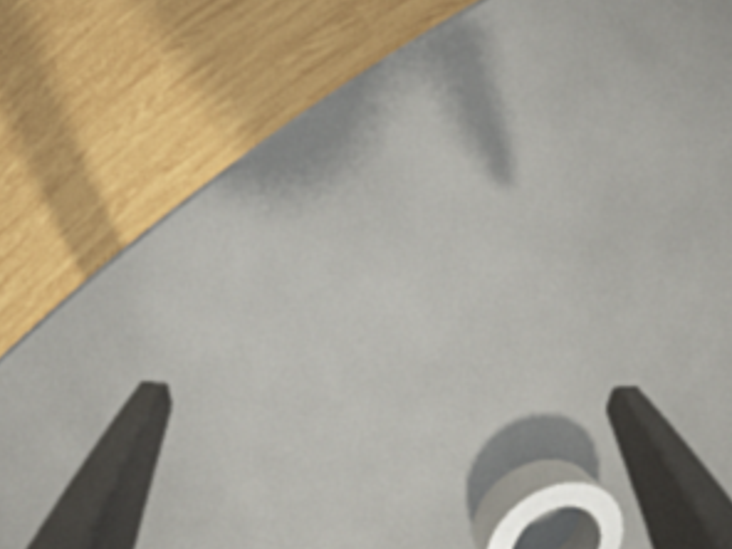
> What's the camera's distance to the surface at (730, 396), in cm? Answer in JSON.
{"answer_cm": 18}
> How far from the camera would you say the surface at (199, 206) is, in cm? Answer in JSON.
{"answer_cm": 16}
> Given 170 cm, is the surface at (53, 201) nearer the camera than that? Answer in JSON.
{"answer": true}
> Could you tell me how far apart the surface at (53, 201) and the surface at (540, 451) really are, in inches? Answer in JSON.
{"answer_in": 38}
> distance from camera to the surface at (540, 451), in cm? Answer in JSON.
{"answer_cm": 18}
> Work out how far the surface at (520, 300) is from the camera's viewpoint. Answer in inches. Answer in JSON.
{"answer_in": 7}
